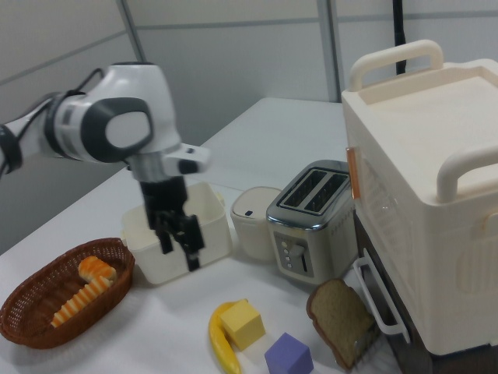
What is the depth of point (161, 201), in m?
0.759
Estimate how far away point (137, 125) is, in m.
0.666
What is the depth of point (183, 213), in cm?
77.9
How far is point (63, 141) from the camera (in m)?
0.662
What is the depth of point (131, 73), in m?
0.679
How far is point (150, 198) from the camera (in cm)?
76.2
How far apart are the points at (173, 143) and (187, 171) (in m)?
0.049
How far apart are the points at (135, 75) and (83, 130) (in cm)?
11.6
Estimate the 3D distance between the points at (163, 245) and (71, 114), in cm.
31.5
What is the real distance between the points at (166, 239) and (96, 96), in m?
0.314
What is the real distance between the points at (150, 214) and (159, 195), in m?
0.109
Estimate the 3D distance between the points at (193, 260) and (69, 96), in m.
0.323
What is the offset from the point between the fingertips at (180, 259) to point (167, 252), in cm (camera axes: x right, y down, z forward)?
-2.9, -1.0, 3.1
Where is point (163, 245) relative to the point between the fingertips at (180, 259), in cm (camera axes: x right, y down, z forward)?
-3.5, -2.2, 2.3
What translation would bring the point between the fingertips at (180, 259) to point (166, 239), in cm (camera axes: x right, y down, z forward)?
-3.1, -3.3, 2.4
